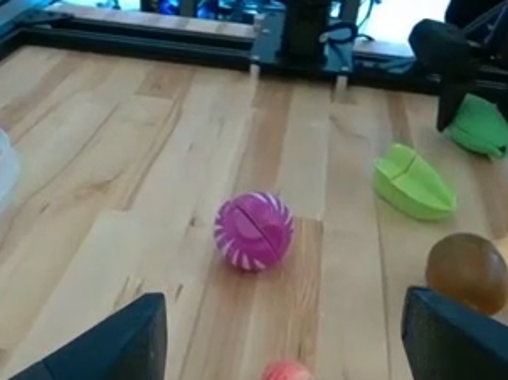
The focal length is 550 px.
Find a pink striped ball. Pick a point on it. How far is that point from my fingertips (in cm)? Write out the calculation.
Where the fingertips would meet: pixel (282, 314), depth ≈ 11.0 cm
Pink striped ball: pixel (254, 222), depth ≈ 36.8 cm
Forward = object depth - fingertip depth = 36.8 - 11.0 = 25.8 cm
Right of the fingertips ≈ 0.5 cm
Down from the fingertips ≈ -1.7 cm
Distance = sqrt(forward^2 + right^2 + down^2) = sqrt(25.8^2 + 0.5^2 + (-1.7)^2) = 25.9 cm
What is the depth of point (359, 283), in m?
0.39
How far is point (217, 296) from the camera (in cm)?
36.7
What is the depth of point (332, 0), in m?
0.64
